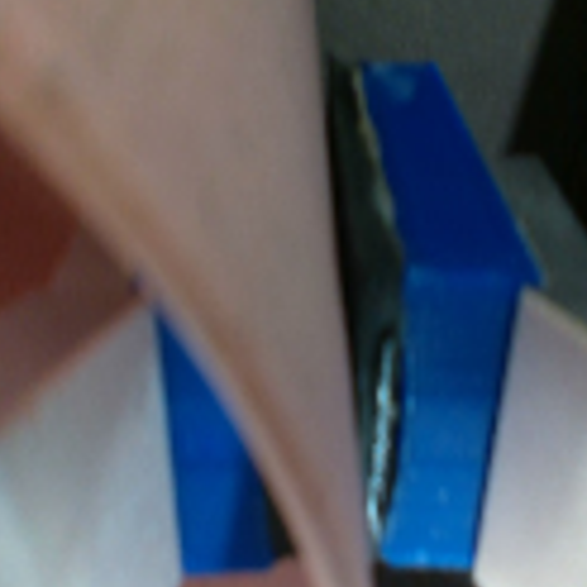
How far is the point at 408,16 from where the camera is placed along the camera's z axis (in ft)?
1.046

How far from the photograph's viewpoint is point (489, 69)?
334mm

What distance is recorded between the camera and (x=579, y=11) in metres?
0.337

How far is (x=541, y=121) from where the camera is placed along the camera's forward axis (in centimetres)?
34.9

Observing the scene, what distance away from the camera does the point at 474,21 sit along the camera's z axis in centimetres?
32.4

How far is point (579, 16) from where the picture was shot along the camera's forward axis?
0.337 m

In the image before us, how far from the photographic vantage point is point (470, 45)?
328mm
